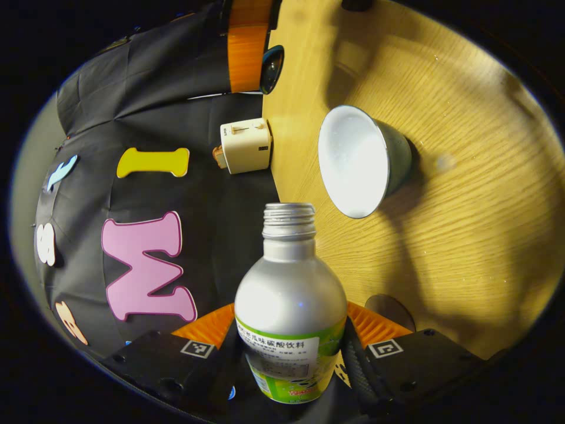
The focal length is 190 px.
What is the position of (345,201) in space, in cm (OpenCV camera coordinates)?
(4.5, -0.9, 12.8)

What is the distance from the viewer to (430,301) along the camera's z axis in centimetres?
10.4

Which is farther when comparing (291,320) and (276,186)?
(276,186)

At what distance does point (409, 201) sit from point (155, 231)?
0.607 metres

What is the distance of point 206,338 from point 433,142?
194mm

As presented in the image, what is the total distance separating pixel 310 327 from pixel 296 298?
1.8cm

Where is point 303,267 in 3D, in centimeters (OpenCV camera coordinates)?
(1.0, 3.1, 8.9)

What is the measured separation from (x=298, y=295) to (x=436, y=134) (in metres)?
0.136

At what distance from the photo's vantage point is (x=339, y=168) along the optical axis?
0.456 feet

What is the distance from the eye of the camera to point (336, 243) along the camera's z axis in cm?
28.6

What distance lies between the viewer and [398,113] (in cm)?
10.6

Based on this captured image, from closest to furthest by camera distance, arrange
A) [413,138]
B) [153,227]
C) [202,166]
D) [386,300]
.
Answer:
[413,138] < [386,300] < [153,227] < [202,166]

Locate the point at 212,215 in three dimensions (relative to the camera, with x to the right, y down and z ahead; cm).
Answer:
(-22.2, 1.3, 57.0)

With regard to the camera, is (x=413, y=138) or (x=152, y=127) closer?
(x=413, y=138)

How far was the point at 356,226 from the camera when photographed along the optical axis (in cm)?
22.1

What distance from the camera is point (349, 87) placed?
0.491ft

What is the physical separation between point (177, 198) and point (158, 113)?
23.81 inches

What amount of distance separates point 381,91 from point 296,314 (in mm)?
188

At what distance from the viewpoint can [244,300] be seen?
0.086 meters

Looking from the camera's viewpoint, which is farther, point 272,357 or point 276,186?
point 276,186

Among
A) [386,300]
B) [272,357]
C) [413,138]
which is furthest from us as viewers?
[386,300]

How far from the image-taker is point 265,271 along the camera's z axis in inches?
3.53

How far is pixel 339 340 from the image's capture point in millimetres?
82
